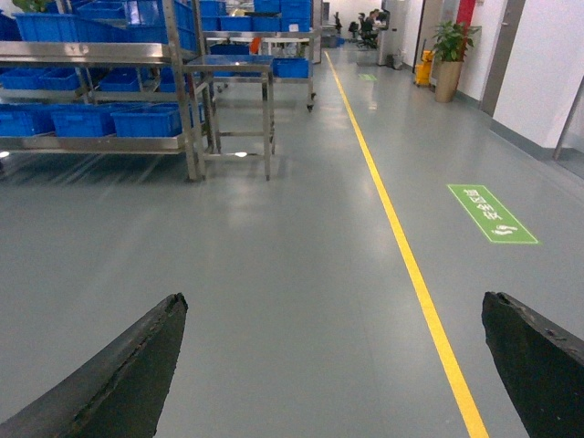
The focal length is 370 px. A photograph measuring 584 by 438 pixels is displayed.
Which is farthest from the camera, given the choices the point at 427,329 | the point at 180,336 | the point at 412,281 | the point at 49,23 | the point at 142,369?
the point at 49,23

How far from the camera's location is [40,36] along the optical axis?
2085 millimetres

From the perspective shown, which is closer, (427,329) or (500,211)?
(427,329)

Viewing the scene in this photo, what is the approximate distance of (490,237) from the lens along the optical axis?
2017 mm

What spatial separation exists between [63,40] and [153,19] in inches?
23.28

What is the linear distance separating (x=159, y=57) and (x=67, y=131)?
835mm

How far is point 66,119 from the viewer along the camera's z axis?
233.5 cm

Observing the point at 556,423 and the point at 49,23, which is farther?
the point at 49,23

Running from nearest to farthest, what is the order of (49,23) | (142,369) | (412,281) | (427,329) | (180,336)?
1. (142,369)
2. (180,336)
3. (427,329)
4. (412,281)
5. (49,23)

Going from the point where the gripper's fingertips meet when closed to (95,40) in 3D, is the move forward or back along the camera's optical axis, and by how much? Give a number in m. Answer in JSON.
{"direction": "forward", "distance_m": 2.164}

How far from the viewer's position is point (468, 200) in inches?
95.04

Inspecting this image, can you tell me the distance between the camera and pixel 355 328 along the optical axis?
144.1cm

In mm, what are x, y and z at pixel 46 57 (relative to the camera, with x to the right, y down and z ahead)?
(-1429, -964, 2074)

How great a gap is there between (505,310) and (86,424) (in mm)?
93

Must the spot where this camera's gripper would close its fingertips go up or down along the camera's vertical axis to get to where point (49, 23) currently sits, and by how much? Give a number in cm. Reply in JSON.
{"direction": "up", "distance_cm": 117.3}

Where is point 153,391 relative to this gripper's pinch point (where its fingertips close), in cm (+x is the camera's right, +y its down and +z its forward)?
(-4.2, 1.4, -1.9)

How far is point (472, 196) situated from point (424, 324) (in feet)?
4.384

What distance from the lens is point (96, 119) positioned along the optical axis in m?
2.334

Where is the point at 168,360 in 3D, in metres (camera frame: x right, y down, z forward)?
(-0.032, 0.032, 0.089)

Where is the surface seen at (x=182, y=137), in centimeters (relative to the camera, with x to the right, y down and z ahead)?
(-77.3, -60.2, 244.6)

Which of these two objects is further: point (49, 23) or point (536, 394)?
point (49, 23)

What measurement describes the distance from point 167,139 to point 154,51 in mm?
509

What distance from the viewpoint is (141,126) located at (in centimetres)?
230.7

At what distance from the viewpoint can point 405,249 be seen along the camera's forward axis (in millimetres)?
1912

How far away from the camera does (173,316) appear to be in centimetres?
9.0

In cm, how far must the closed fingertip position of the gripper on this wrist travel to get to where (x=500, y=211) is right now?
252.2

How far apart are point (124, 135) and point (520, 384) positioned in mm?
2604
